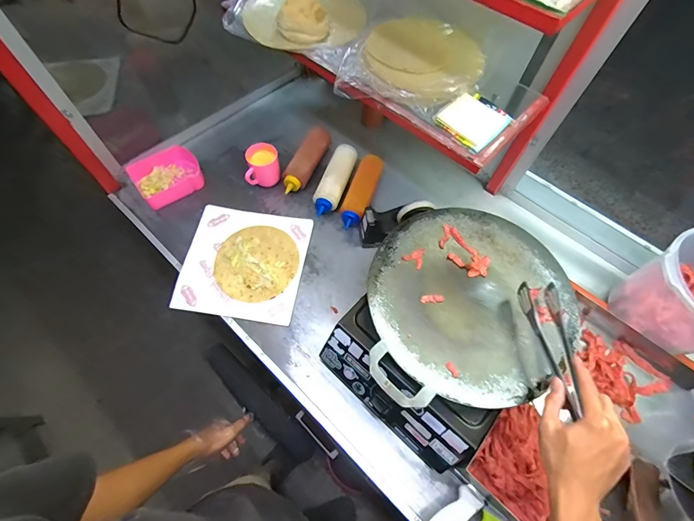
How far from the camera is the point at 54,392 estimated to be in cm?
145.2

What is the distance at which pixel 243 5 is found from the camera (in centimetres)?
73.7

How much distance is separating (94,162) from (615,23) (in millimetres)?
1058

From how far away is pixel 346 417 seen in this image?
2.012ft

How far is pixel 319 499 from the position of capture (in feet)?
4.34

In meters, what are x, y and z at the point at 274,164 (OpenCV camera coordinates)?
(-0.168, -0.224, 0.793)

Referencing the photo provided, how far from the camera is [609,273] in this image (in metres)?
0.77

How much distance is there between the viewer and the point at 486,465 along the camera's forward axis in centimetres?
51.1

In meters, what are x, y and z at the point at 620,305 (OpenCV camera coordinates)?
(0.538, 0.089, 0.671)

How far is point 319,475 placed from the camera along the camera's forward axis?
134.5 centimetres

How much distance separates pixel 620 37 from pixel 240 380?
4.710 feet

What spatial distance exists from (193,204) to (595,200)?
966 millimetres

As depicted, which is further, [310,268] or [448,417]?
[310,268]

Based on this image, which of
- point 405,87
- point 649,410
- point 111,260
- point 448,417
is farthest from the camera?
point 111,260

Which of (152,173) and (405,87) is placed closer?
(405,87)

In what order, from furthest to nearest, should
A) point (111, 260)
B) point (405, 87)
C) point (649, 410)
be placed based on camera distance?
point (111, 260) > point (649, 410) > point (405, 87)

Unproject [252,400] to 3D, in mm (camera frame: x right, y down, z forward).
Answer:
(-362, 536, 1301)

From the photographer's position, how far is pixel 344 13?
725mm

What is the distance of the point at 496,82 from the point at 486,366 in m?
0.57

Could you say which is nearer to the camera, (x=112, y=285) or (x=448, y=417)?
(x=448, y=417)

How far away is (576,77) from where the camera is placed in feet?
1.96

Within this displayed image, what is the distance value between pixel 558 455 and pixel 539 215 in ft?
2.02

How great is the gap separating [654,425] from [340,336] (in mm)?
711
